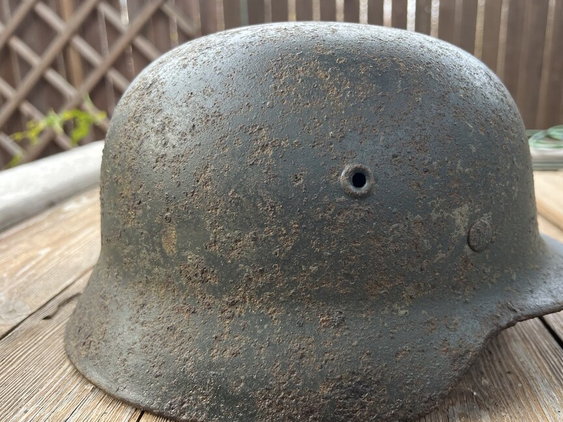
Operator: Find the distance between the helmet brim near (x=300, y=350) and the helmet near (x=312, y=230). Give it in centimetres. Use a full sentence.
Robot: distance from the helmet brim near (x=300, y=350) to the helmet near (x=312, y=230) is roughly 6.5 centimeters
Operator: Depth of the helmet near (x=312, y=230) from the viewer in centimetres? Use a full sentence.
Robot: The range from the camera to the helmet near (x=312, y=230) is 42.5 centimeters.
